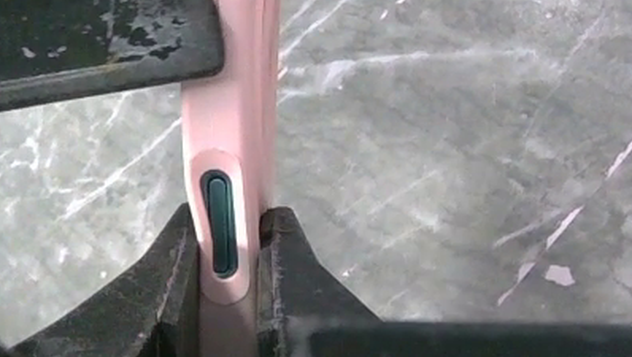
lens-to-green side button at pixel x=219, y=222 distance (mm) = 121
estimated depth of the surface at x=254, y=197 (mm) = 121
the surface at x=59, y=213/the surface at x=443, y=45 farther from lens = surface at x=59, y=213
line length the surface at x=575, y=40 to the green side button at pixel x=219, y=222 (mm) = 172
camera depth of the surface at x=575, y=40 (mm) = 243
